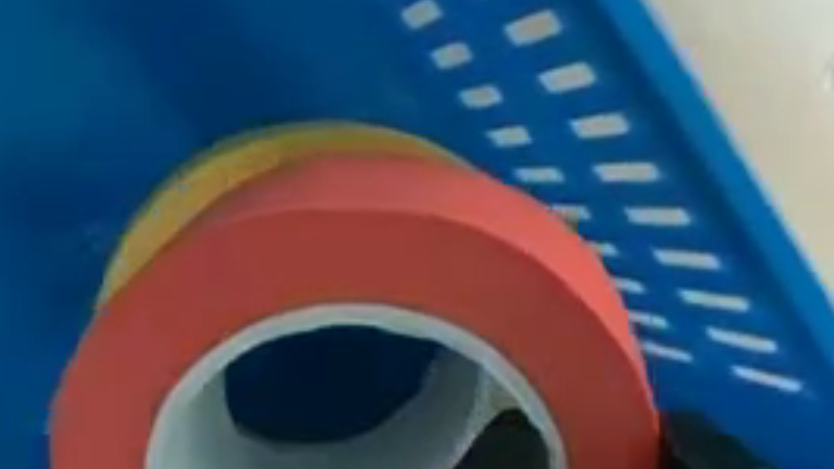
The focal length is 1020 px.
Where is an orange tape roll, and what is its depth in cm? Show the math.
Position in the image: (392, 245)
Endpoints: (57, 407), (657, 423)
Apparent span = sqrt((657 - 57)^2 + (423 - 407)^2) = 600 px
Physical span ≈ 6.0 cm
Distance from the camera = focal length * physical span / apparent span = 1020 * 6.0 / 600 = 10.2 cm
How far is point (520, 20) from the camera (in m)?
0.148
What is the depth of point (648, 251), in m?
0.163
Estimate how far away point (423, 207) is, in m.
0.098
